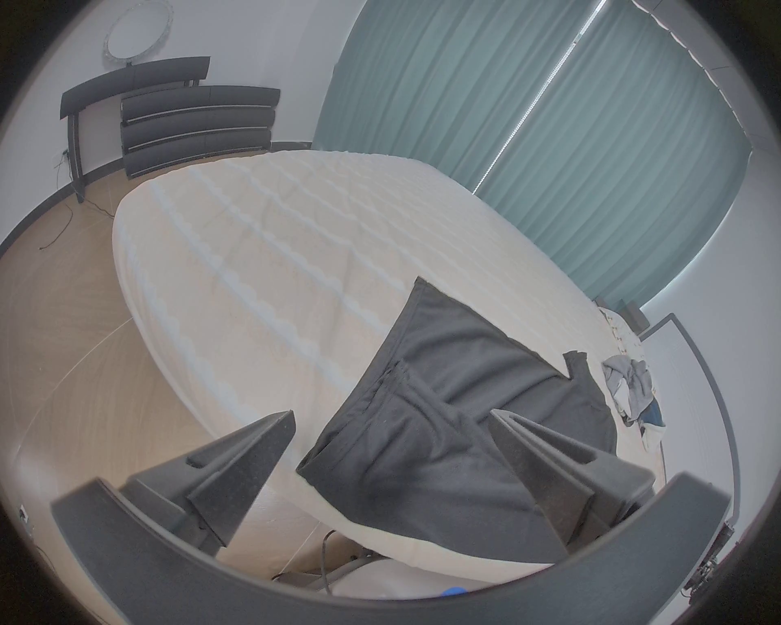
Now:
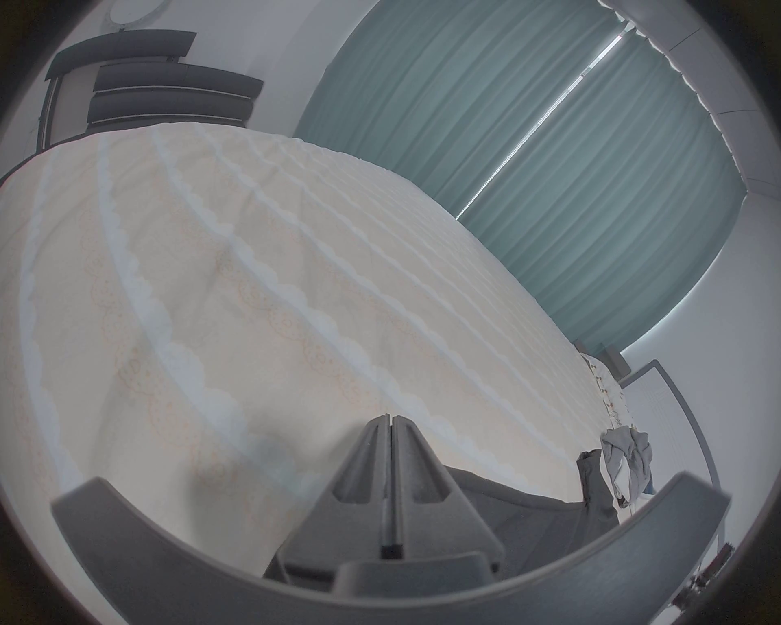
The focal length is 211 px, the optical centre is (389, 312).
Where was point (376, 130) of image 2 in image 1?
[390, 119]
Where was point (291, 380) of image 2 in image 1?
[398, 266]
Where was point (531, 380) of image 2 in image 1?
[520, 296]
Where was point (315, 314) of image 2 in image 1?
[399, 248]
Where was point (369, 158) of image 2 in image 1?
[388, 145]
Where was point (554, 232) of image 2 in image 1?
[565, 195]
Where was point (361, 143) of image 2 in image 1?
[379, 132]
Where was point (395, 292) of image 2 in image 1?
[429, 242]
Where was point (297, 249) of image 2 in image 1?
[383, 224]
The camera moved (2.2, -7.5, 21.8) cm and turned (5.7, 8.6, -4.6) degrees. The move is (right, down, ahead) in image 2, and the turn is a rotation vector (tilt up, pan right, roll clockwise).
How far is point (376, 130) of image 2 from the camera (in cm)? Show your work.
Match in image 1: (390, 119)
Lens distortion: too large to triangulate
Estimated depth ≈ 126.4 cm
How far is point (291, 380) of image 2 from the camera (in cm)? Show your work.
Match in image 1: (398, 266)
Lens distortion: too large to triangulate
Estimated depth ≈ 10.2 cm
